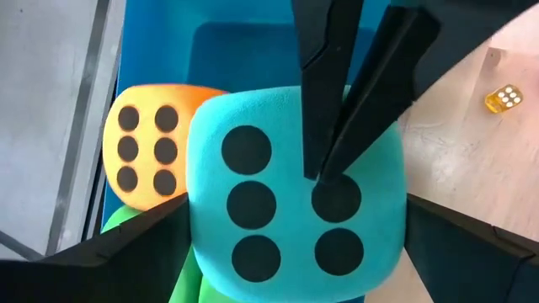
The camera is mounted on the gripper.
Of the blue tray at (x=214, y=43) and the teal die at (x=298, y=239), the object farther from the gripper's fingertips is the blue tray.
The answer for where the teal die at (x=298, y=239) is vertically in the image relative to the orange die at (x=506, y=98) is down.
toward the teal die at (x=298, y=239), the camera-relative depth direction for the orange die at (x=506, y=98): closer
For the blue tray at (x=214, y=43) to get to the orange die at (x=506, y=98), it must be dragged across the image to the right.
